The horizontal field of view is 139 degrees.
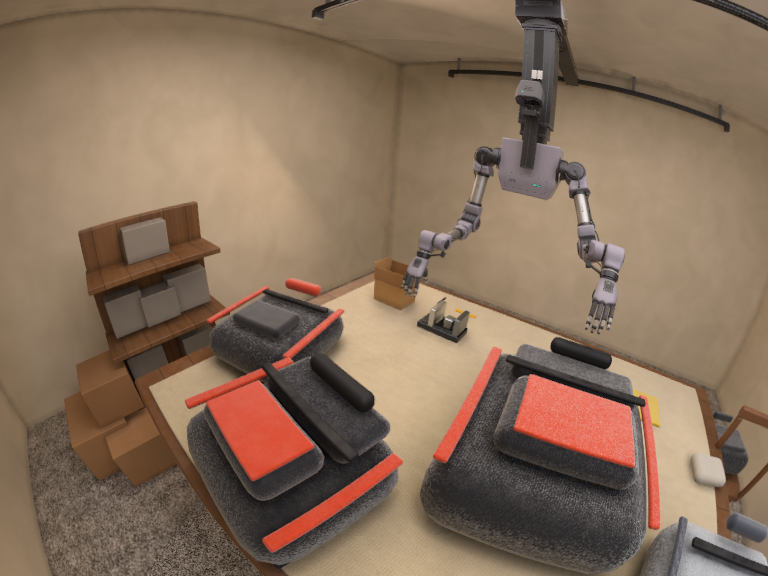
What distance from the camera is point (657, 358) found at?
2.324 meters

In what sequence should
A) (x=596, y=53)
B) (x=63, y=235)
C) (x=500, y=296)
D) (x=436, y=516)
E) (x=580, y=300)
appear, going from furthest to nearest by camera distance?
1. (x=500, y=296)
2. (x=580, y=300)
3. (x=596, y=53)
4. (x=63, y=235)
5. (x=436, y=516)

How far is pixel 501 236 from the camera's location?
310.2 centimetres

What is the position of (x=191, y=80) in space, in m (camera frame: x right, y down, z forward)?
(-1.303, -1.405, 1.540)

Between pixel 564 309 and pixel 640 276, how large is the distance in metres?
0.879

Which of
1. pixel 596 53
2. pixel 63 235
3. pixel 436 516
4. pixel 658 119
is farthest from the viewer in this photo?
pixel 658 119

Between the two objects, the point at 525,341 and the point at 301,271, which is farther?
the point at 301,271

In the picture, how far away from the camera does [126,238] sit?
118.0cm

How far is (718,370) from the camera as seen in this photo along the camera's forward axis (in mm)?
1850

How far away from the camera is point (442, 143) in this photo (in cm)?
315.5

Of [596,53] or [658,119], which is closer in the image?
[596,53]

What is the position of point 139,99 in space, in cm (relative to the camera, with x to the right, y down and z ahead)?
(-153.8, -118.6, 131.7)

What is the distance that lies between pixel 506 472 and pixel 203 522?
1451mm

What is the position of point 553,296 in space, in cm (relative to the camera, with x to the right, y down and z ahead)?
(173.8, 8.7, 293.1)

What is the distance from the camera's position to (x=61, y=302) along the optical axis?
4.184 ft

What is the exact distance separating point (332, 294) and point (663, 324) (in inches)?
120.73

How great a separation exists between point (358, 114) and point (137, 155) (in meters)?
2.150

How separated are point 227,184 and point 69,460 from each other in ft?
7.438

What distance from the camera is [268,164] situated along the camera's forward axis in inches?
91.62

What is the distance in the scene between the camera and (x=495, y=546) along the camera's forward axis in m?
0.530

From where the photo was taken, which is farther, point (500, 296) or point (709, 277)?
point (500, 296)

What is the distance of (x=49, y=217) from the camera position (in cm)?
108.9

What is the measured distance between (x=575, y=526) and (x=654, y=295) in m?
2.854
